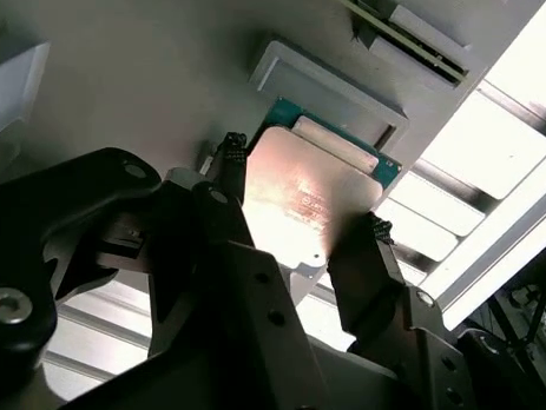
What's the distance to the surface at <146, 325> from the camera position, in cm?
About 24.9 centimetres from the camera.
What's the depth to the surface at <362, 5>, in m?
That's 0.146 metres.
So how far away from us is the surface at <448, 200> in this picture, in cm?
The camera is 20.8 centimetres from the surface at <448, 200>.
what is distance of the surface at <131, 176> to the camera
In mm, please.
Its depth is about 104 millimetres.
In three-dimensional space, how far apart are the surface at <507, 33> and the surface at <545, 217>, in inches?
The distance is about 3.6 inches.
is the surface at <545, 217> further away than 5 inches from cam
yes
